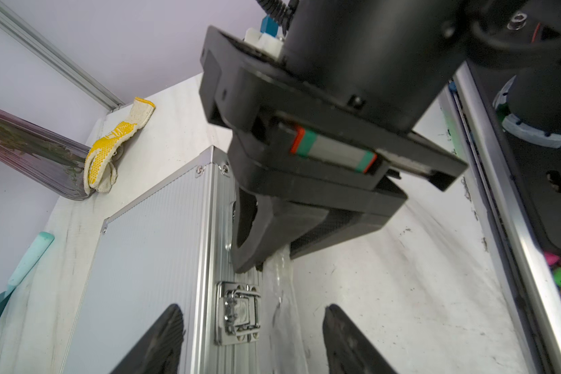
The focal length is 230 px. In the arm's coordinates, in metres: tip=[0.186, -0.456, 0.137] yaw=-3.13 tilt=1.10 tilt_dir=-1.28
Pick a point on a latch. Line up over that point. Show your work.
Latch: at (238, 312)
Spot straight below the gripper: (329, 327)
Offset right in the image ≈ -0.024 m
Offset up in the image ≈ 0.004 m
Image right, in the arm's axes = (cos(yaw), sin(yaw)) = (cos(-3.13), sin(-3.13)) = (-1.000, -0.012)
Image up, in the arm's axes = (-sin(yaw), cos(yaw)) = (0.012, -1.000)
Move = offset right · image right + offset up · image up = -0.024 · (-1.000, -0.012) + 0.004 · (0.012, -1.000) = (0.024, -0.004) m
Target = tip + move = (0.186, -0.456) + (0.024, -0.004) = (0.210, -0.460) m
Length of the move = √(0.024² + (-0.004)²) = 0.024 m
Lined up before moving (within 0.02 m)? 0.024 ≥ 0.02, so no
